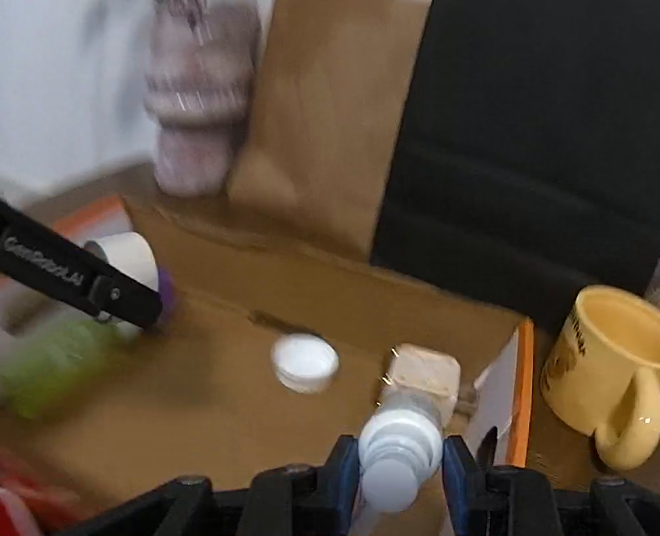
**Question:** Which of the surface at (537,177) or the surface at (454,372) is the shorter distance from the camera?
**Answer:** surface at (454,372)

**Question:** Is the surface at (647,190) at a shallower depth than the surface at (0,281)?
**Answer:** no

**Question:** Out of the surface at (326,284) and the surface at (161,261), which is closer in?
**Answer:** surface at (326,284)

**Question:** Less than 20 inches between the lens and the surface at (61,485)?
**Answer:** yes

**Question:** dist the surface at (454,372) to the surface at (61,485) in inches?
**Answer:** 9.8

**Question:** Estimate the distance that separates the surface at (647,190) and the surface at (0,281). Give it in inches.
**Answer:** 18.9

